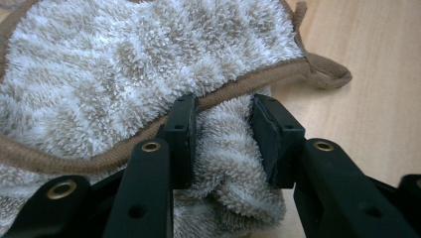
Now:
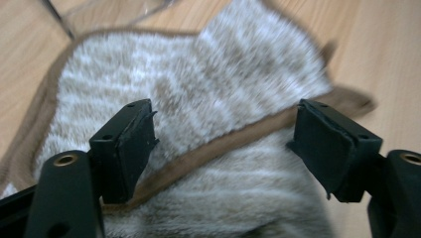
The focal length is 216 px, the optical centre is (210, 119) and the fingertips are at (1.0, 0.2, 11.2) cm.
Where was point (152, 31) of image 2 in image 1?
out of view
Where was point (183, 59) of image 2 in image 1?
[146, 22]
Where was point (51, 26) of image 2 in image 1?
out of view
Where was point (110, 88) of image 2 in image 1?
[70, 53]
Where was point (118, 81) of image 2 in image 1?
[78, 46]
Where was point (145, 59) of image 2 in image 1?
[108, 23]
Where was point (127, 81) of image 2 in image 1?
[88, 47]
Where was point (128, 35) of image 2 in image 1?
out of view
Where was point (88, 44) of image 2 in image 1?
[44, 4]
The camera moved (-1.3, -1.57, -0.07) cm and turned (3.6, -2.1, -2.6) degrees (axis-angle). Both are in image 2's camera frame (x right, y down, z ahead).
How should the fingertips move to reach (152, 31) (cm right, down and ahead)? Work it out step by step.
Match in image 1: out of view, so can't triangulate
Depth: about 14.5 cm
Right of the camera = (x - centre x) * depth / focal length = (152 - 210) * 14.5 / 216 = -3.9 cm
Down from the camera = (y - centre y) * depth / focal length = (31 - 119) * 14.5 / 216 = -5.9 cm
From the fingertips = (right, down, depth) - fingertips = (-3.9, -5.9, 14.5) - (1.0, 0.2, 11.2) = (-4.9, -6.1, 3.3) cm
Between the fingers? no
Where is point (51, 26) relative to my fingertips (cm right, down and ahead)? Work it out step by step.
Match in image 1: out of view, so can't triangulate
Depth: about 17.0 cm
Right of the camera: about -12.7 cm
Down from the camera: about -7.4 cm
From the fingertips = (right, down, depth) - fingertips = (-12.7, -7.4, 17.0) - (1.0, 0.2, 11.2) = (-13.7, -7.6, 5.8) cm
Between the fingers? no
